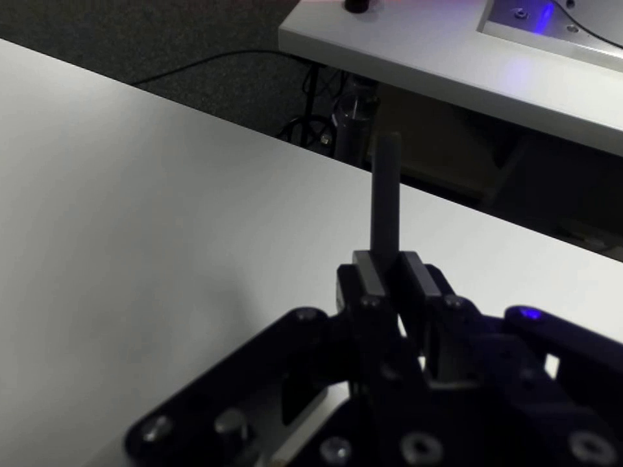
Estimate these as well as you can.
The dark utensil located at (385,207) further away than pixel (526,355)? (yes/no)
Yes
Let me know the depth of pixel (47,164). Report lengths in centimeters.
33.2 cm from the camera.
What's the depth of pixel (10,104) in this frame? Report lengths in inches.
That's 14.4 in.
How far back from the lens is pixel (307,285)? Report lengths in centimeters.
Its depth is about 28.8 cm.
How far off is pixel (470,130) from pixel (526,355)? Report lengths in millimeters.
roughly 585 mm
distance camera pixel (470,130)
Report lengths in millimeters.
Its depth is about 627 mm.
